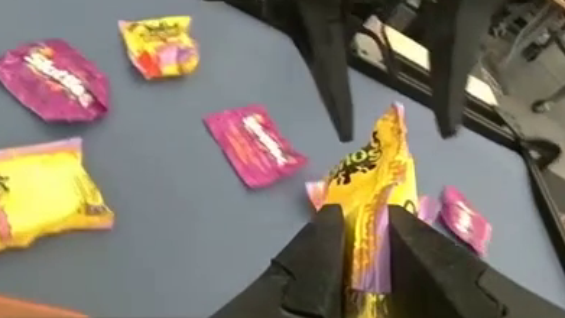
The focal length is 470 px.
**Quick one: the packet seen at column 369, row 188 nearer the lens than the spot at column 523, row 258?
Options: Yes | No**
Yes

